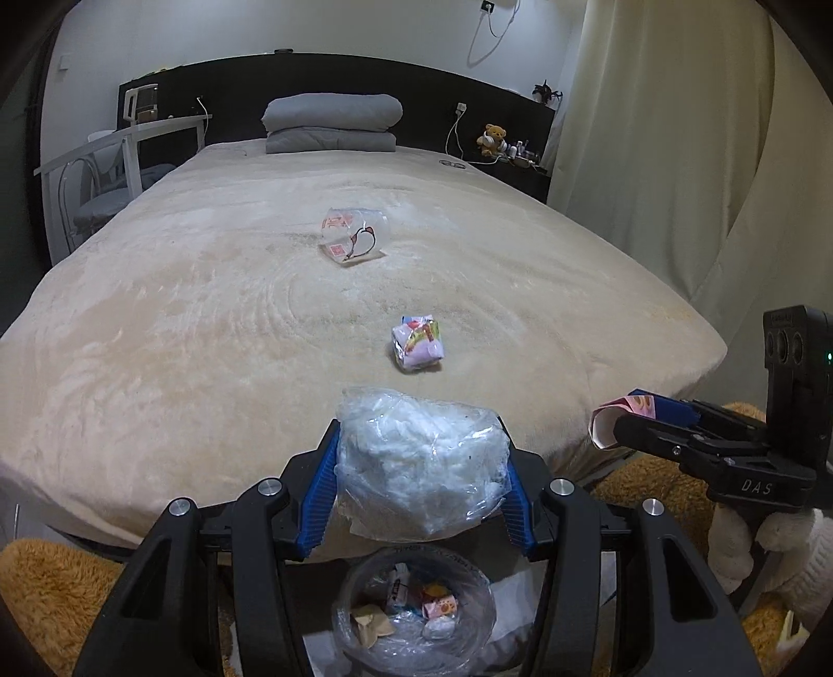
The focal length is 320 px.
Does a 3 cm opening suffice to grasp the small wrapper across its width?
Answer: Nope
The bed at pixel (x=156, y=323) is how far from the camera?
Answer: 26 cm
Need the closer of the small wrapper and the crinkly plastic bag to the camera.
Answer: The crinkly plastic bag
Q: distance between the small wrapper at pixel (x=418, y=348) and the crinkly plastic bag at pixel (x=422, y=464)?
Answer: 22 cm
